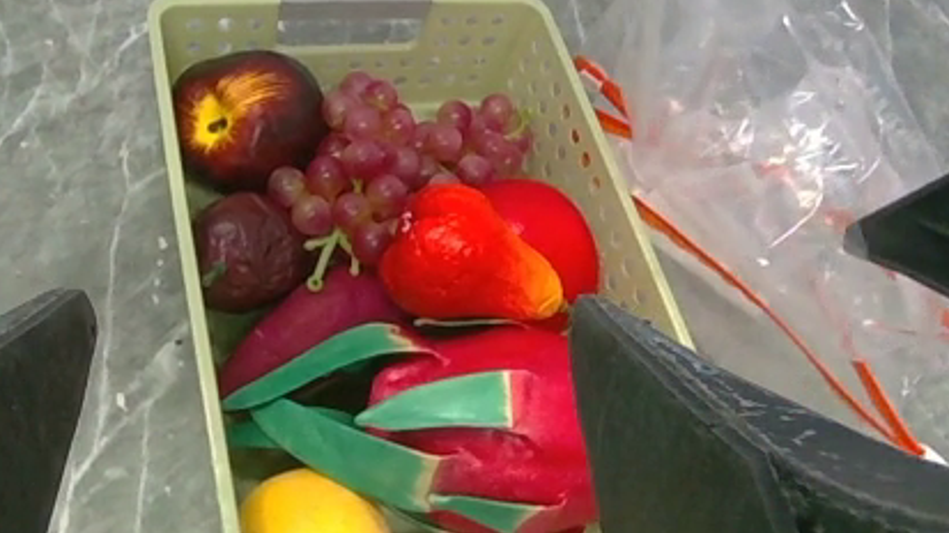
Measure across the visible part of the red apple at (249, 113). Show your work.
True size ≈ 6.4 cm
Edges: (239, 54), (263, 188)
Size in pixels = √((263 - 239)² + (188 - 54)²) = 136 px
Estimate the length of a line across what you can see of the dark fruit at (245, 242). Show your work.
True size ≈ 5.0 cm
Edges: (230, 197), (266, 304)
Size in pixels = √((266 - 230)² + (304 - 197)²) = 113 px
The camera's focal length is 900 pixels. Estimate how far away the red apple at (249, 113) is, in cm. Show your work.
Distance = focal length × true size / size in pixels = 900 × 6.4 / 136 = 42.4 cm
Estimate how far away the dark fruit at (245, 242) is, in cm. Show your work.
Distance = focal length × true size / size in pixels = 900 × 5.0 / 113 = 39.8 cm
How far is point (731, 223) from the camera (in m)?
0.490
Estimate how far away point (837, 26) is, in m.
0.663
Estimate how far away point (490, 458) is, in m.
0.335
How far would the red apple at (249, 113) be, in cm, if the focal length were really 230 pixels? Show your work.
Distance = focal length × true size / size in pixels = 230 × 6.4 / 136 = 10.8 cm
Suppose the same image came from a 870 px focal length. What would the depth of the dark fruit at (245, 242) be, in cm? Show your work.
Distance = focal length × true size / size in pixels = 870 × 5.0 / 113 = 38.5 cm
